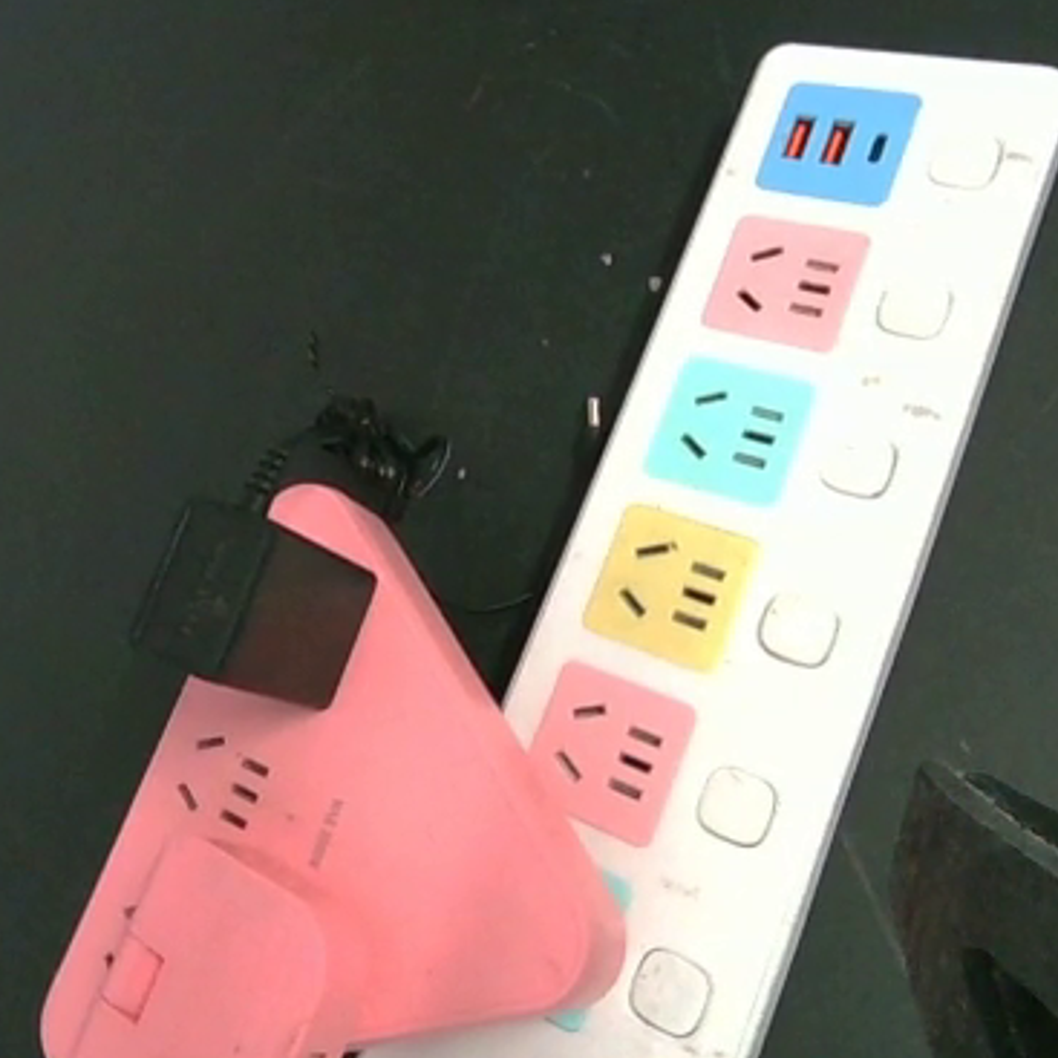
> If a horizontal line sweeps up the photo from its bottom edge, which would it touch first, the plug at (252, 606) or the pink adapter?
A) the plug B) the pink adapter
B)
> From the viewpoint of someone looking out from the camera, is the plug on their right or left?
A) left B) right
A)
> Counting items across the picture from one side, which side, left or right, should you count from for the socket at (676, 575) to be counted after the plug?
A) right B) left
B)
